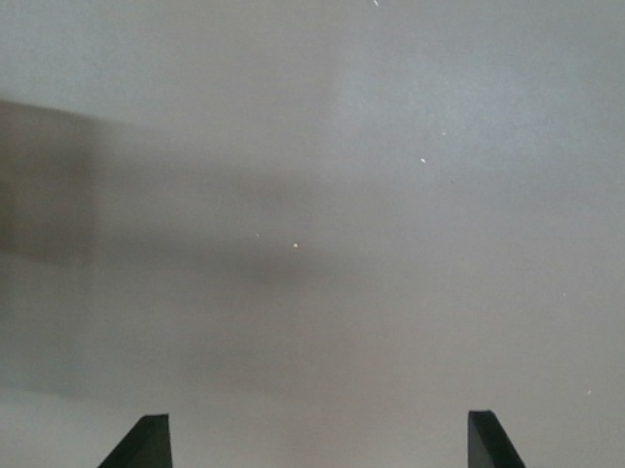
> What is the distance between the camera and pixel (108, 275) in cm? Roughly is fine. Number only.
62
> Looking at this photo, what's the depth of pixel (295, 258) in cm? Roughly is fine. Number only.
59
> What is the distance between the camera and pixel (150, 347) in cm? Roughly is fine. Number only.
63
